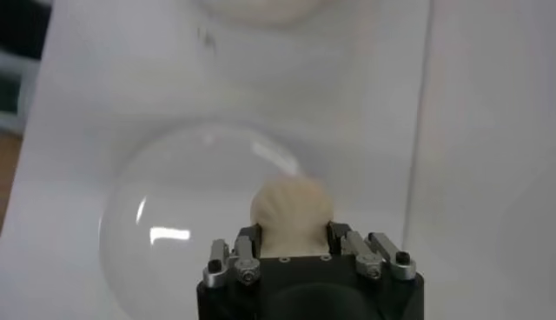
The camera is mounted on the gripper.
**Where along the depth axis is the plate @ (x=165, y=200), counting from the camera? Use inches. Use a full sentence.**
The plate @ (x=165, y=200) appears at a camera distance of 16.6 inches.

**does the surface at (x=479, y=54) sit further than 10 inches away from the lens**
Yes

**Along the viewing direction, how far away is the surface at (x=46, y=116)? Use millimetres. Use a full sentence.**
Seen from the camera, the surface at (x=46, y=116) lies at a depth of 392 millimetres.

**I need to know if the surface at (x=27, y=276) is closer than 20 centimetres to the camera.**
No

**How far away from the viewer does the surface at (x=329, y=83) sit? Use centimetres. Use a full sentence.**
The surface at (x=329, y=83) lies at roughly 49.6 centimetres from the camera.

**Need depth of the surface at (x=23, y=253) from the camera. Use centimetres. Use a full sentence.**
The surface at (x=23, y=253) has a depth from the camera of 37.9 centimetres.

